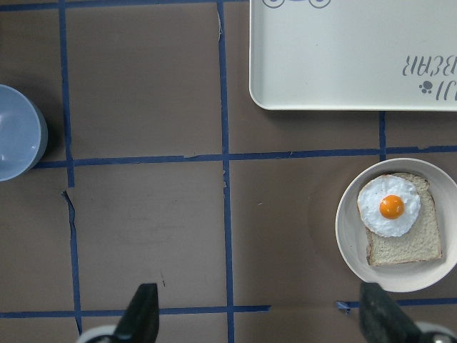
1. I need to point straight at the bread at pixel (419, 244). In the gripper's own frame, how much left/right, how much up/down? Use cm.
Right 27.1 centimeters; down 8.6 centimeters.
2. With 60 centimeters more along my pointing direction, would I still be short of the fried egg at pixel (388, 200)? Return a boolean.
False
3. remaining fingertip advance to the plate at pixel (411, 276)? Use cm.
Roughly 33.0 centimeters.
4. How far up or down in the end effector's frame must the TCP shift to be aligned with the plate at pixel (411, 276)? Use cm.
Down 13.7 centimeters.
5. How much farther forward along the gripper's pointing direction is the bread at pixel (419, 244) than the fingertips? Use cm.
Roughly 32.7 centimeters.
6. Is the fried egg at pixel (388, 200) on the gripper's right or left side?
Right.
